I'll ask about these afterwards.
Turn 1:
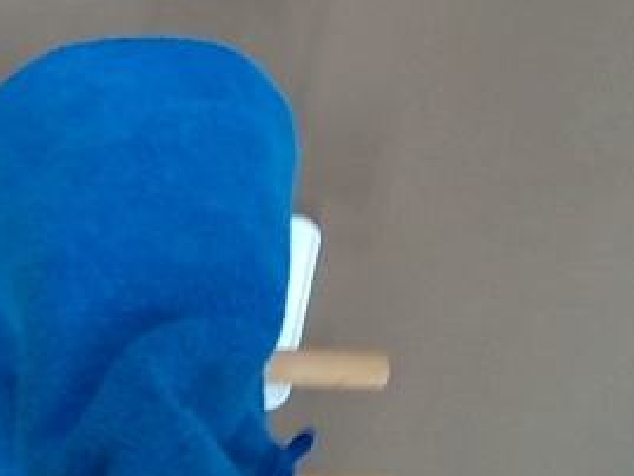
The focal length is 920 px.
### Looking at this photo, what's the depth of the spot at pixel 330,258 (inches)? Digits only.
19.0

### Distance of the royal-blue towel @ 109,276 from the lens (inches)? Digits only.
5.0

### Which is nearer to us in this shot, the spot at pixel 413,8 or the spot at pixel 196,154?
spot at pixel 196,154

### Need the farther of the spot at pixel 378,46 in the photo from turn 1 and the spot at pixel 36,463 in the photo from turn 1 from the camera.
spot at pixel 378,46 in the photo from turn 1

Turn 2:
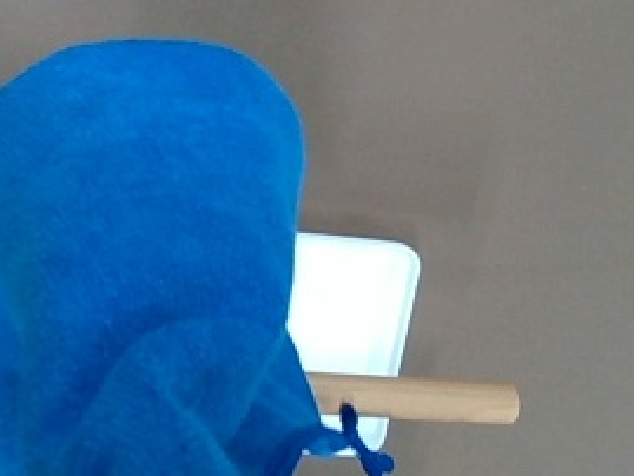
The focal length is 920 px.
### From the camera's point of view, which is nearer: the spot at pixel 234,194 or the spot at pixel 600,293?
spot at pixel 234,194

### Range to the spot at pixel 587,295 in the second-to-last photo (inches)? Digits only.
21.5

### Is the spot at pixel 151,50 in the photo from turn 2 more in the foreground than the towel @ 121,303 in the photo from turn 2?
no

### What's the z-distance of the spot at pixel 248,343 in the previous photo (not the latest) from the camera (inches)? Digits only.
5.1

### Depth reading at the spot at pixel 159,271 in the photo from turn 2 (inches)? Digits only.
5.9

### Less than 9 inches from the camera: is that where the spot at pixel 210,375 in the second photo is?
yes

